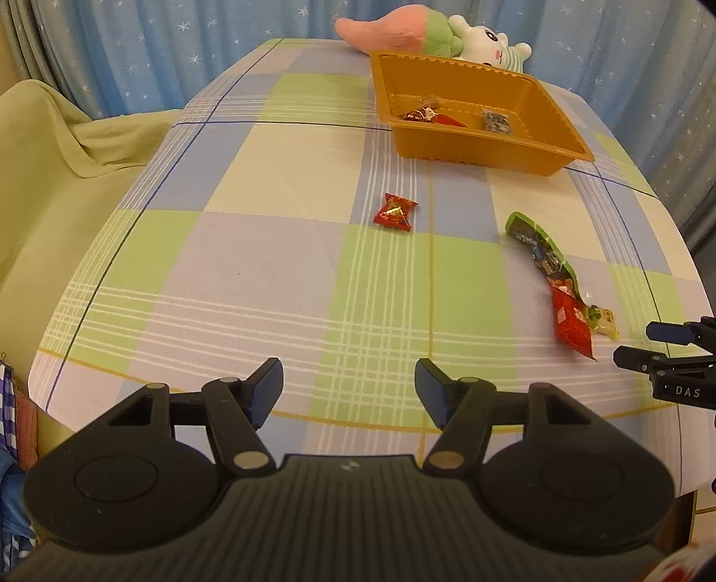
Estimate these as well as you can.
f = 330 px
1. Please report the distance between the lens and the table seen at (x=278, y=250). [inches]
11.3 inches
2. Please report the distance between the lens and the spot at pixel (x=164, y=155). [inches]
14.3 inches
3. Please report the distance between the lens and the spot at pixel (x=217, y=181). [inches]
13.1 inches
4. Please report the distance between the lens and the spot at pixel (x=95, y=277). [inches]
10.2 inches
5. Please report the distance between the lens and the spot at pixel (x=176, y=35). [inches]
25.3 inches
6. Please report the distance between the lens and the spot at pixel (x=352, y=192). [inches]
13.0 inches
